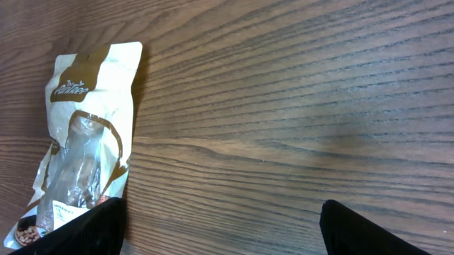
[INFO] fingers to the white label @ 67,212 forward along the tool axis (inches): 3.4
[INFO] end effector to the tan packet @ 84,166 axial (inches): 4.4
[INFO] sideways and up-down gripper shift to the white label @ 67,212 (inches; use signs: + is right and down): [-5.8, 3.5]
